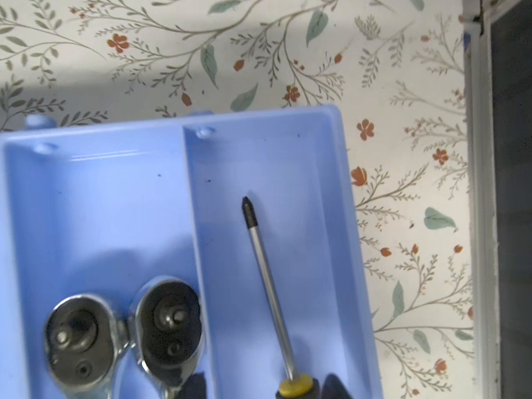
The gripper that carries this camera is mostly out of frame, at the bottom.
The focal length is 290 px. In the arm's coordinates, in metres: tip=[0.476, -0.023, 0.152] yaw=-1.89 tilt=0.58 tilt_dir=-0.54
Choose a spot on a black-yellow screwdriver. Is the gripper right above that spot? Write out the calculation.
Black-yellow screwdriver: at (298, 394)
Spot straight below the gripper: (251, 360)
Offset right in the picture ≈ 0.017 m
Offset up in the picture ≈ -0.010 m
Picture right, in the arm's axes = (cos(yaw), sin(yaw)) = (cos(-1.89), sin(-1.89)) = (-0.314, -0.949)
Picture up, in the arm's axes = (-sin(yaw), cos(yaw)) = (0.949, -0.314)
Move = offset right × picture right + offset up × picture up = 0.017 × (-0.314, -0.949) + (-0.010) × (0.949, -0.314) = (-0.015, -0.013) m
Goal = tip + move = (0.476, -0.023) + (-0.015, -0.013) = (0.461, -0.036) m
Distance to move = √((-0.015)² + (-0.013)²) = 0.01985 m
Lined up (within 0.02 m)? 0.01985 < 0.02, so yes
